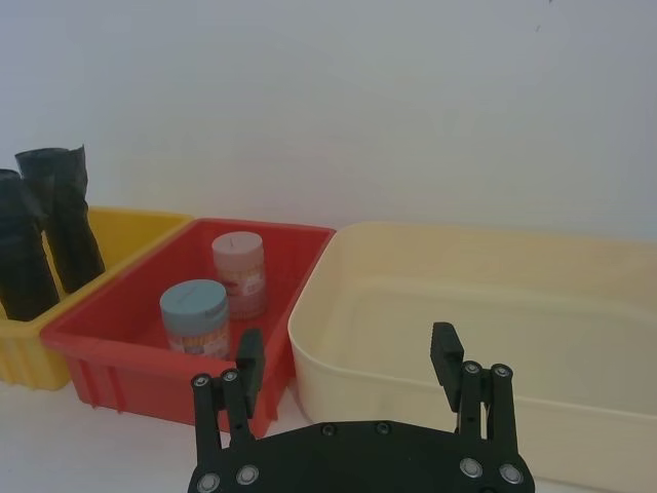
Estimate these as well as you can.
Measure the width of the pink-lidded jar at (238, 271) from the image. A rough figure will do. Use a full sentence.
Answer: Measured across, the pink-lidded jar at (238, 271) comes to 4 centimetres.
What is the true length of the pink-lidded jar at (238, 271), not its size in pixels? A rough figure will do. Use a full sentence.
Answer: The maximum extent of the pink-lidded jar at (238, 271) is roughly 9 centimetres.
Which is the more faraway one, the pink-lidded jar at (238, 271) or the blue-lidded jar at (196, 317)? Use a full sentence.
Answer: Between the blue-lidded jar at (196, 317) and the pink-lidded jar at (238, 271), the one that lies farther from the camera is the pink-lidded jar.
